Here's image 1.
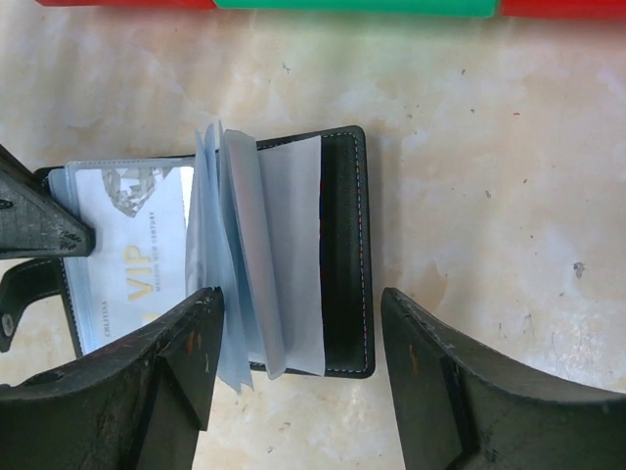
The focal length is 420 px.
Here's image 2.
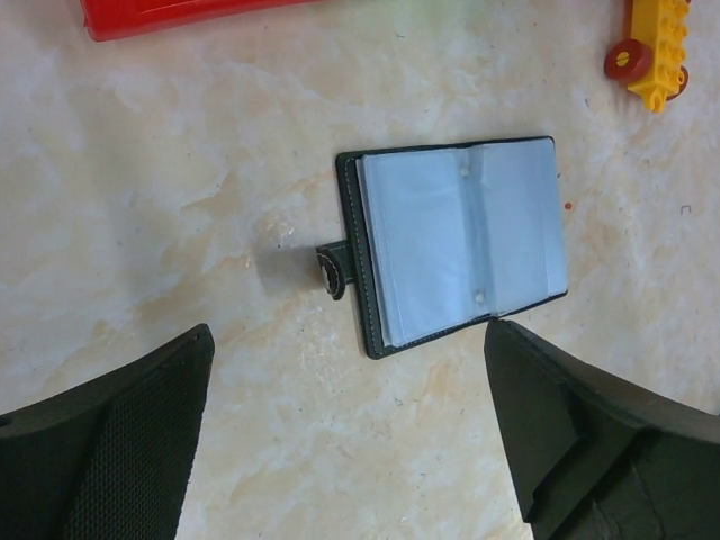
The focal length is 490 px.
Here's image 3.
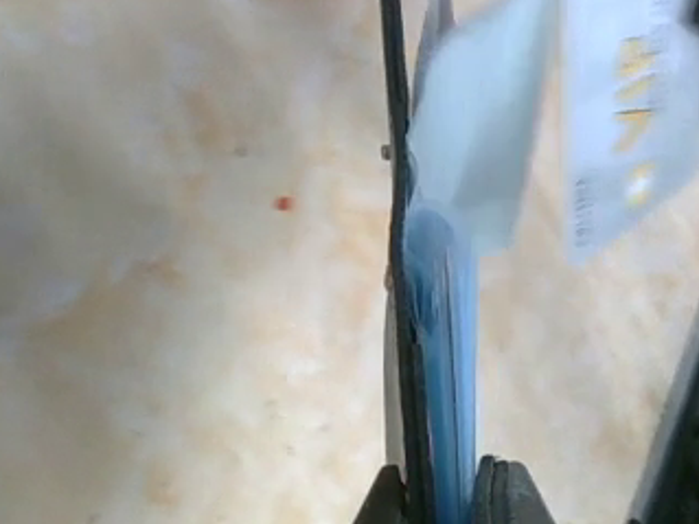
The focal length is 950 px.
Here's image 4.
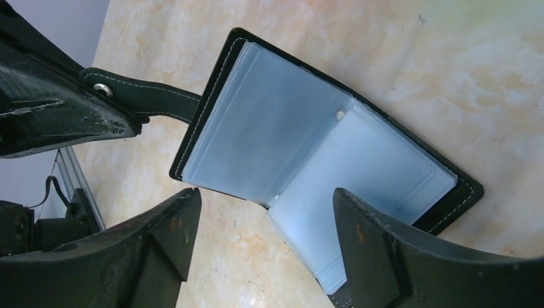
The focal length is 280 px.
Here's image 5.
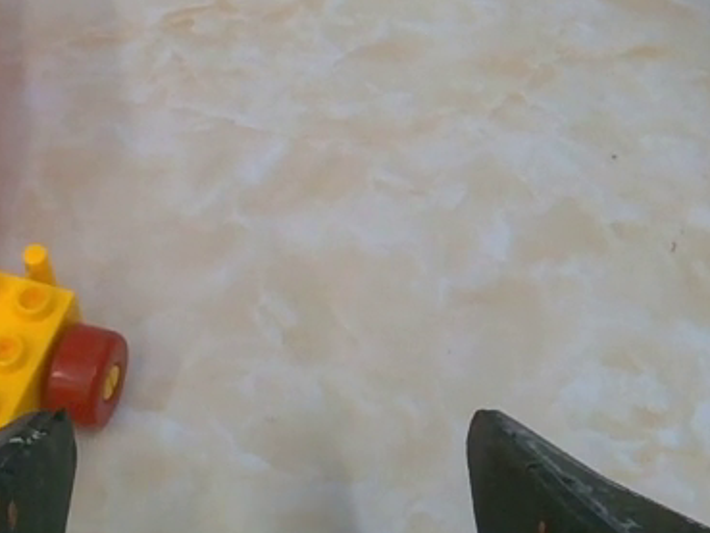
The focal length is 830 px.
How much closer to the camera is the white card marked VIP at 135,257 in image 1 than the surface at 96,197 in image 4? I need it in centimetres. 26.1cm
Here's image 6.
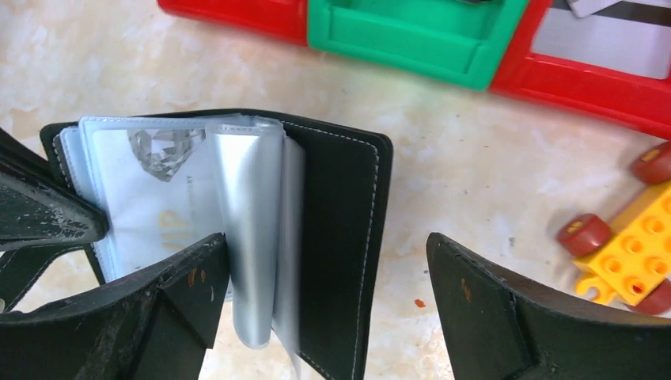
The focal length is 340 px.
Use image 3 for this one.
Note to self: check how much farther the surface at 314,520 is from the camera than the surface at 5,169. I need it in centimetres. 4.9cm
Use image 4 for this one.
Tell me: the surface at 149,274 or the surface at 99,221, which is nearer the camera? The surface at 149,274
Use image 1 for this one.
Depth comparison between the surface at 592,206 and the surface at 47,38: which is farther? The surface at 47,38
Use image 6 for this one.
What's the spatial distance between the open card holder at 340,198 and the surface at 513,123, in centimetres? 16.7cm
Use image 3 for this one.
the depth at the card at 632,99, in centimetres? 21.0cm
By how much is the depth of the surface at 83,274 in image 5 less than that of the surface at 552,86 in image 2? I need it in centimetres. 6.3cm
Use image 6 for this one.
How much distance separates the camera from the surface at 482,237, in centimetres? 23.2cm
